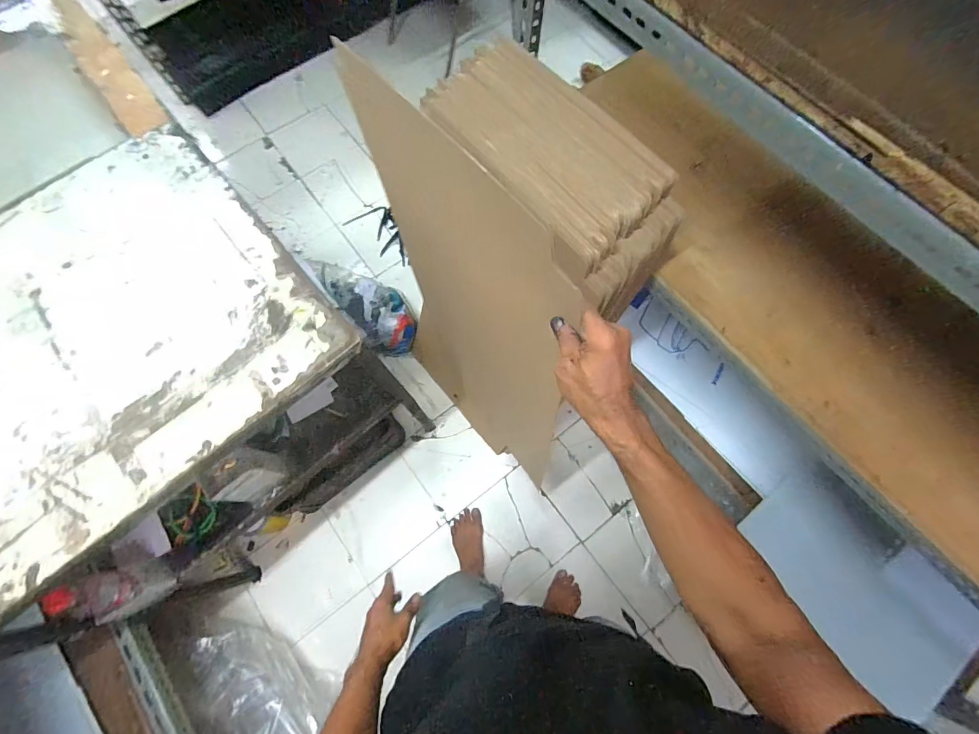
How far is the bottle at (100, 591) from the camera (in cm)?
75.8
